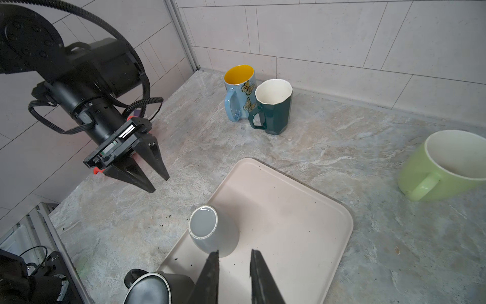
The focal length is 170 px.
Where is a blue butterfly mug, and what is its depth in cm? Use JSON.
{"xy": [243, 96], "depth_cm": 45.8}
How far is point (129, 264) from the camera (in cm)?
37.9
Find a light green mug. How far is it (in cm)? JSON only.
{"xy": [432, 184], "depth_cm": 24.2}
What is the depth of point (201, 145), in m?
0.513
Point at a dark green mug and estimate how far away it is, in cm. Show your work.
Position in the image: (274, 91)
Edge pixels: (256, 101), (290, 110)
Size in pixels = √((290 − 256)² + (110 − 101)²) = 35 px
Physical size ≈ 8.2 cm
Distance = focal length × physical size / size in pixels = 170 × 8.2 / 35 = 39.8 cm
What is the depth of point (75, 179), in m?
0.590
